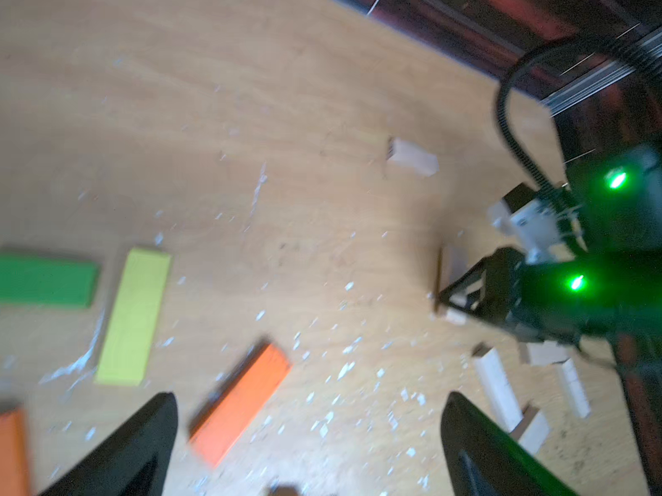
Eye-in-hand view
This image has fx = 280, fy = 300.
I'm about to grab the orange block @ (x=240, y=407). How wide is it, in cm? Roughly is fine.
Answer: 3 cm.
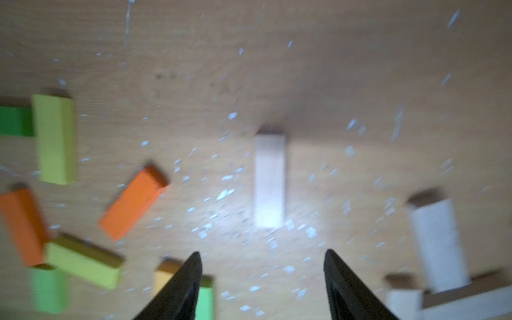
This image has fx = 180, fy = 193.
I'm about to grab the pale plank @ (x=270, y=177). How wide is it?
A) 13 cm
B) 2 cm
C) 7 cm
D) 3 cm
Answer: D)
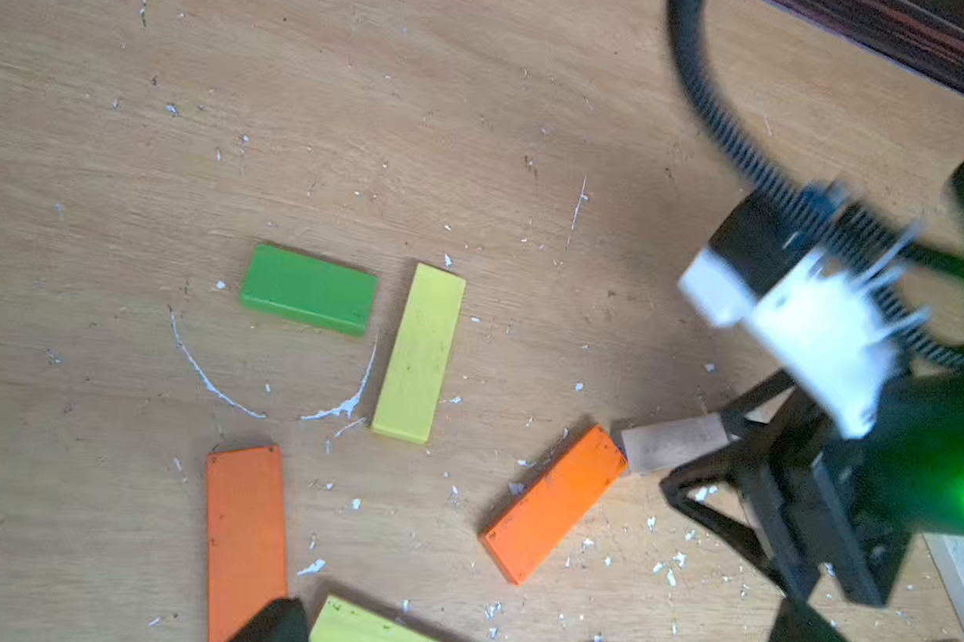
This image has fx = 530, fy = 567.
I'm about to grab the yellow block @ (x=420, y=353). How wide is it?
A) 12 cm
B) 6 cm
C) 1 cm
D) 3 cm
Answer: D)
